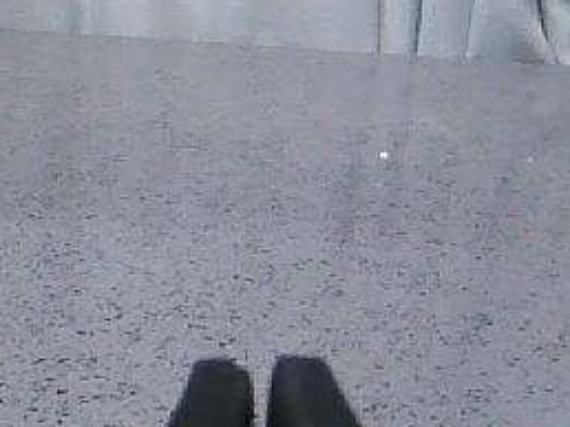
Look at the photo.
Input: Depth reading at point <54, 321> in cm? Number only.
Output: 35.1
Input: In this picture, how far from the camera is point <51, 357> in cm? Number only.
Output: 33.2
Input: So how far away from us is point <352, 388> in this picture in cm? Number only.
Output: 32.9
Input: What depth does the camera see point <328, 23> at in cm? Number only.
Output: 70.3
